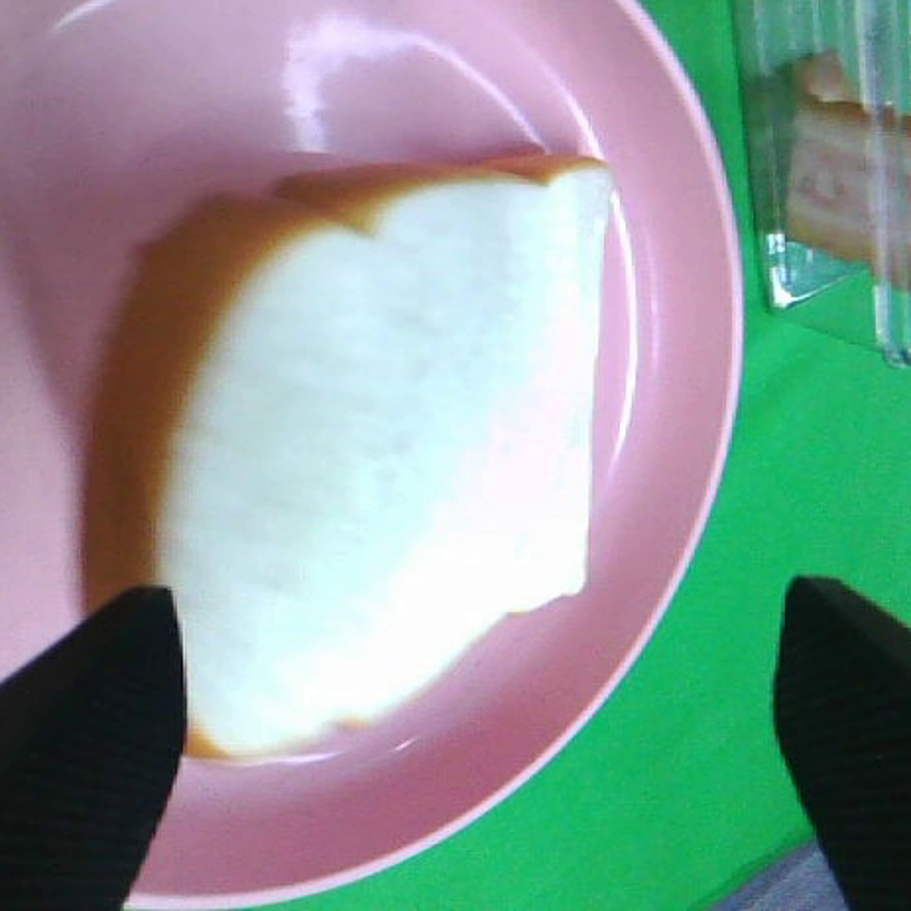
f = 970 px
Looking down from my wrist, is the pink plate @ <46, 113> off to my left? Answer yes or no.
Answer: Yes.
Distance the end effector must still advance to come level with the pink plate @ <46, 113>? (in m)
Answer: I'd say 0.071 meters.
